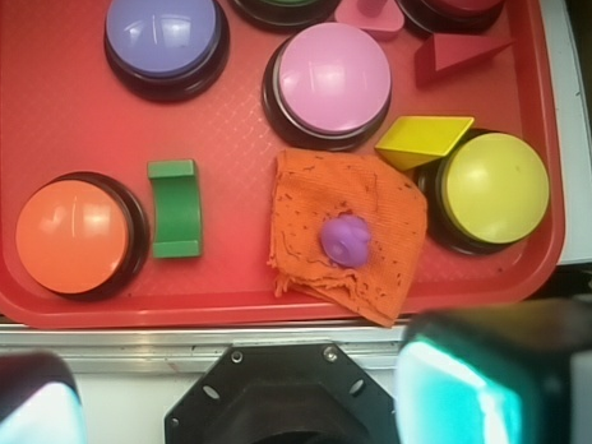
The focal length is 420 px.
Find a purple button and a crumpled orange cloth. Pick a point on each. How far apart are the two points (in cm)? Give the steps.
Purple button: at (165, 23), depth ≈ 26.1 cm
Crumpled orange cloth: at (380, 203), depth ≈ 26.6 cm
Offset in the image plane ≈ 17.7 cm
Depth offset = 26.6 − 26.1 = 0.5 cm
Total distance = √(offset in the image plane² + depth offset²) = √(17.7² + 0.5²) = 17.7 cm
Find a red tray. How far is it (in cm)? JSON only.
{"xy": [37, 107], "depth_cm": 29.1}
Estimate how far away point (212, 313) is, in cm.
27.8
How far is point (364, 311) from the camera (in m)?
0.273
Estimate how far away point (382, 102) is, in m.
0.261
